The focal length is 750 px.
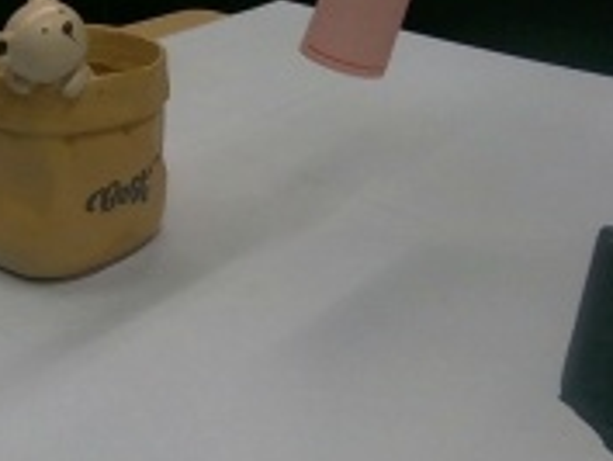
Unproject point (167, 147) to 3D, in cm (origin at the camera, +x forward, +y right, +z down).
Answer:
(40.4, -7.5, -4.5)

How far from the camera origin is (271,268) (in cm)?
31.0

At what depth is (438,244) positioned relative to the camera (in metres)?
0.345

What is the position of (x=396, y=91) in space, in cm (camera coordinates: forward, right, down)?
(52.0, 5.5, -8.9)

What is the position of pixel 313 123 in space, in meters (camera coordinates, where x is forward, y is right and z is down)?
(0.457, 0.002, -0.062)

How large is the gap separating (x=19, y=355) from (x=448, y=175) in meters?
0.248

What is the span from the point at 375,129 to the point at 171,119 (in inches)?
4.64

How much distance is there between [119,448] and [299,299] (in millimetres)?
104

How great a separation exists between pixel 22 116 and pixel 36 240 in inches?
1.85

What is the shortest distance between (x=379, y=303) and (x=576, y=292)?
0.082 m

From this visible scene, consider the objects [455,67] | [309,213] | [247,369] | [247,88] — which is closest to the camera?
[247,369]

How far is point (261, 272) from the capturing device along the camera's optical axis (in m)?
0.306

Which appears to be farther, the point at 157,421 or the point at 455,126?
the point at 455,126

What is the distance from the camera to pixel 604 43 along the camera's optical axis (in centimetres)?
66.8

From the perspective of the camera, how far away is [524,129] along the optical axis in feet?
1.568

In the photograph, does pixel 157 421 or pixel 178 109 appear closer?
pixel 157 421

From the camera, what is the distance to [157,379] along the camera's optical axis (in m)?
0.240

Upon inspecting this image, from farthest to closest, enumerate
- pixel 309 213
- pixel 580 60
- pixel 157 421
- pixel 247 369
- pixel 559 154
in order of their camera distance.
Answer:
pixel 580 60, pixel 559 154, pixel 309 213, pixel 247 369, pixel 157 421

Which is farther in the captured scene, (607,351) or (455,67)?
(455,67)

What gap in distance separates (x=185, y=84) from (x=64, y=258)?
0.798ft

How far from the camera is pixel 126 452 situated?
21.0cm

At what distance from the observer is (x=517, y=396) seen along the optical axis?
260mm

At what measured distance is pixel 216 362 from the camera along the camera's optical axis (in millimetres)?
252
